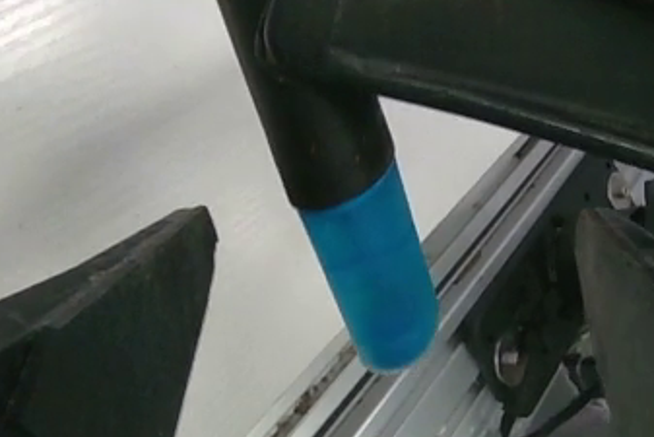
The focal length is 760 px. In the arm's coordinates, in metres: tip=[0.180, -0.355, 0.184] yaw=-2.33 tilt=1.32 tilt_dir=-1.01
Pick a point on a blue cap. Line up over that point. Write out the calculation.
Blue cap: pixel (365, 239)
Going straight down, the gripper lands at: (394, 221)
Offset right in the image ≈ -0.027 m
Offset up in the image ≈ -0.011 m
Image right, in the arm's axes = (cos(yaw), sin(yaw)) = (cos(-2.33), sin(-2.33)) = (-0.688, -0.725)
Image up, in the arm's axes = (-sin(yaw), cos(yaw)) = (0.725, -0.688)
Move = offset right × image right + offset up × image up = -0.027 × (-0.688, -0.725) + (-0.011) × (0.725, -0.688) = (0.011, 0.027) m
New position = tip + move = (0.180, -0.355) + (0.011, 0.027) = (0.191, -0.328) m
Length of the move = √(0.011² + 0.027²) = 0.029 m
Lined up already (within 0.02 m)? 0.029 ≥ 0.02, so no
